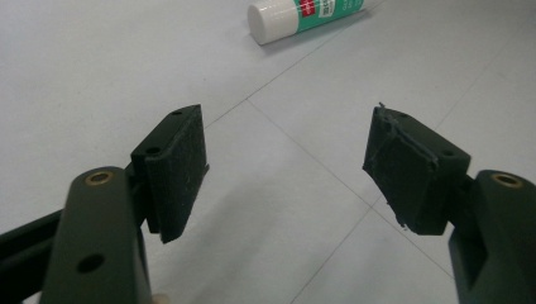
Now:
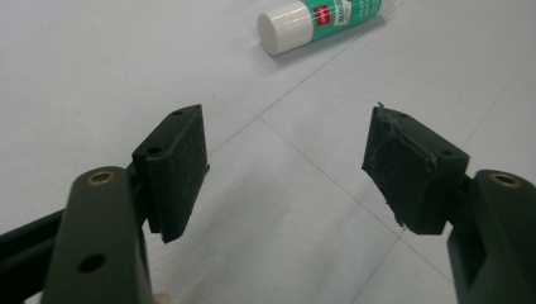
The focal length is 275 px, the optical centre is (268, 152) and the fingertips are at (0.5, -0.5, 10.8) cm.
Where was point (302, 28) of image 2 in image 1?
[288, 20]
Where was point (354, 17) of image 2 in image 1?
[338, 10]
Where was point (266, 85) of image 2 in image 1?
[254, 71]
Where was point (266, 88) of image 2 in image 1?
[254, 73]
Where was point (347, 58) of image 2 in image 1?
[331, 48]
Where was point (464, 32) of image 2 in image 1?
[443, 25]
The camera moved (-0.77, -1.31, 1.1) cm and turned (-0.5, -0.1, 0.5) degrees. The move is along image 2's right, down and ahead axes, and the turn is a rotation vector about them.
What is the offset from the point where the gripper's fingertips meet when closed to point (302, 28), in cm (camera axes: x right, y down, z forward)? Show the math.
In image 1: (288, 20)
Lens distortion: small
With the camera's turn undone = (288, 20) rotated by (0.5, 0.1, -0.5) degrees = (287, 17)
Shift in x = 287 - 302 = -15 px
Pixels from centre = 287 - 268 = 19 px
Depth = (focal length * move right - pixels from centre * move ahead) / shift = (275 * (-0.77) - 19 * 1.1) / (-15) = (-211.75 - 20.9) / (-15) = -232.65 / (-15) = 15.5 cm
Right of the camera = (x - centre x) * depth / focal length = (302 - 268) * 15.5 / 275 = 1.9 cm
Down from the camera = (y - centre y) * depth / focal length = (28 - 152) * 15.5 / 275 = -7.0 cm
Offset = (right, down, depth) - fingertips = (1.9, -7.0, 15.5) - (0.5, -0.5, 10.8) = (1.4, -6.5, 4.7) cm
Between the fingers? no
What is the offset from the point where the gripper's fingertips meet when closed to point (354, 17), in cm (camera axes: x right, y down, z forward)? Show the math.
In image 1: (338, 10)
Lens distortion: small
With the camera's turn undone = (338, 10) rotated by (0.5, 0.1, -0.5) degrees = (338, 6)
Shift in x = 338 - 354 = -16 px
Pixels from centre = 338 - 268 = 70 px
Depth = (focal length * move right - pixels from centre * move ahead) / shift = (275 * (-0.77) - 70 * 1.1) / (-16) = (-211.75 - 77) / (-16) = -288.75 / (-16) = 18.0 cm
Right of the camera = (x - centre x) * depth / focal length = (354 - 268) * 18.0 / 275 = 5.6 cm
Down from the camera = (y - centre y) * depth / focal length = (17 - 152) * 18.0 / 275 = -8.8 cm
Offset = (right, down, depth) - fingertips = (5.6, -8.8, 18.0) - (0.5, -0.5, 10.8) = (5.1, -8.3, 7.2) cm
Between the fingers? no
